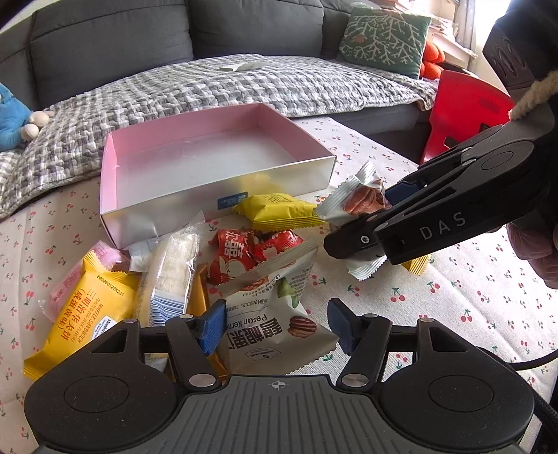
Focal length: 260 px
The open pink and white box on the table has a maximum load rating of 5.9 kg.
Input: Work out how far the red packet at column 243, row 255 is from the camera's viewpoint. Measure in cm. A rough figure will do. Reply in plain English.
Output: The camera is 19 cm from the red packet at column 243, row 255.
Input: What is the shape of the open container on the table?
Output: The open container is rectangular.
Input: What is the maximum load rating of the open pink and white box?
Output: The maximum load rating of the box is 5.9 kg.
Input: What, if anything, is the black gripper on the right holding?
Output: The gripper is holding a small, shiny wrapped packet.
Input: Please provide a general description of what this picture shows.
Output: The picture shows a black gripper holding a wrapped item above a table with a patterned covering, where assorted packets lie beside an open container, with a dark sofa and a red chair in the background.
